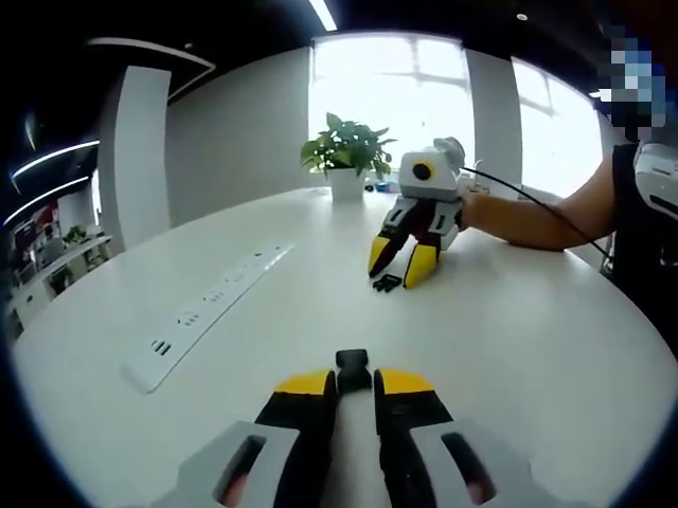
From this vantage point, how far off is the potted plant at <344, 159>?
about 721 mm

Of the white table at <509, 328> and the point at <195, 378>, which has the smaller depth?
the point at <195, 378>

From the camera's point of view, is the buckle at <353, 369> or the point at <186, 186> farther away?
the point at <186, 186>

